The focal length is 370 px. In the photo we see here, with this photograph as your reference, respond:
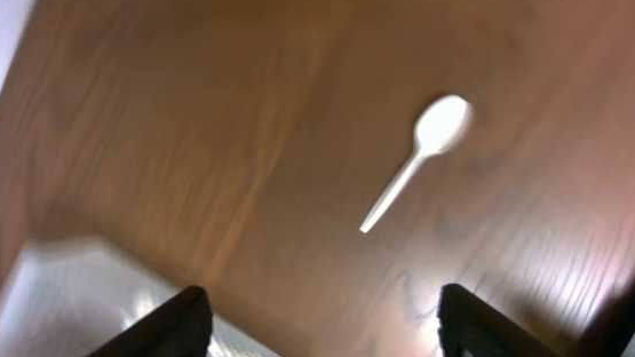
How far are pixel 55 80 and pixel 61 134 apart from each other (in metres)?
0.065

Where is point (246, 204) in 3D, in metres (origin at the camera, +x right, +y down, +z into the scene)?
(-0.080, 0.029, 0.418)

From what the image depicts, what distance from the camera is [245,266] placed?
42.4 cm

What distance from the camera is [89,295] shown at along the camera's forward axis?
1.482 feet

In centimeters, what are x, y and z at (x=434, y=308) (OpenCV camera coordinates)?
(12.5, 13.9, 39.4)

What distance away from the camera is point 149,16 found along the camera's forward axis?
1.378ft

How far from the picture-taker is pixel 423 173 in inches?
15.20

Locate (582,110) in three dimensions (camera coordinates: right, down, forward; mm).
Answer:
(259, -66, 358)

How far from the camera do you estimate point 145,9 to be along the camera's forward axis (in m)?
0.420

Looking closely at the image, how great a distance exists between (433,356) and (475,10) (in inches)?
14.24

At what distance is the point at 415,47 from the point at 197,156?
0.265 meters

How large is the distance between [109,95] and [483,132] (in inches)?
16.55

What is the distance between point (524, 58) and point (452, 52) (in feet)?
0.228

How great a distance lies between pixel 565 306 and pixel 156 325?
427mm

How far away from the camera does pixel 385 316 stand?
1.322 feet

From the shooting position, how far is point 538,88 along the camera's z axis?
1.191ft

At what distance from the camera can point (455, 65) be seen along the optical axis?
1.226 ft

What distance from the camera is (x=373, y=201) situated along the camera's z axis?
0.396 m

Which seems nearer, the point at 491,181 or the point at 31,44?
the point at 491,181

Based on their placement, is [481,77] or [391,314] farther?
[391,314]

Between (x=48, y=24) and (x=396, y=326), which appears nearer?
(x=396, y=326)
